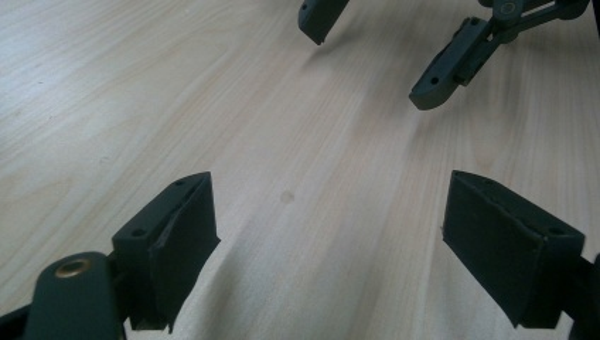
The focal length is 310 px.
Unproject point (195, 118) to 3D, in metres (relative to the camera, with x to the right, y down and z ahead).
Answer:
(-0.054, -0.027, 0.159)

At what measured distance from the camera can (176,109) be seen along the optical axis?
0.527 feet

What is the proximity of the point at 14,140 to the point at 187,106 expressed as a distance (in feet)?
0.256

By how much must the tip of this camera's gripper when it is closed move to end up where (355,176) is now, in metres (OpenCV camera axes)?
(0.017, -0.005, 0.034)

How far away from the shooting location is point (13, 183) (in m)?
0.129

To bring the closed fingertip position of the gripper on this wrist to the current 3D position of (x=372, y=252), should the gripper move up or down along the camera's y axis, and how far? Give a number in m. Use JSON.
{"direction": "down", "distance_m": 0.027}

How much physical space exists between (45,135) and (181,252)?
0.395 feet

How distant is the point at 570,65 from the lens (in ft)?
0.717

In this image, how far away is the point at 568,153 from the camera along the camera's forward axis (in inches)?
6.63

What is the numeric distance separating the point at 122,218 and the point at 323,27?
0.486 feet

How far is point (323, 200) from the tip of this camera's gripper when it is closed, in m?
0.026

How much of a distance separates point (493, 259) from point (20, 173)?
177 mm

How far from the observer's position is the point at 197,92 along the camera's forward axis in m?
0.169

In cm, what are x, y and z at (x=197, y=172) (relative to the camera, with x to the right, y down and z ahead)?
(-4.7, 0.1, 14.1)

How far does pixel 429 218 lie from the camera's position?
13.8 cm

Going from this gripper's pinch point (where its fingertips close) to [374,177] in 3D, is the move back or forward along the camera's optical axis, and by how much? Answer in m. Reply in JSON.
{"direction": "forward", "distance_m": 0.034}

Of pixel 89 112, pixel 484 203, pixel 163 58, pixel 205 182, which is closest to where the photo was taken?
pixel 484 203

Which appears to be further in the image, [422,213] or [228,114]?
[228,114]

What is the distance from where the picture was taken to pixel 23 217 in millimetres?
121

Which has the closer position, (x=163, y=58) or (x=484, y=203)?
(x=484, y=203)

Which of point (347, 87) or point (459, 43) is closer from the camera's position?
point (459, 43)

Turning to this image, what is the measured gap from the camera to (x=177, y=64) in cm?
18.1

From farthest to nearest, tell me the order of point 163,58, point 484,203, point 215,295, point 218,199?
point 163,58 > point 218,199 > point 215,295 > point 484,203

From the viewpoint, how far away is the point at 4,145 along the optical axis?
139 millimetres

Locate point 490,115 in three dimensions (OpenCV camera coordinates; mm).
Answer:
(113, -33, 181)

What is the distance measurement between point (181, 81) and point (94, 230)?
0.092 m

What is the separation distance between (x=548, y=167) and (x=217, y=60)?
0.195 m
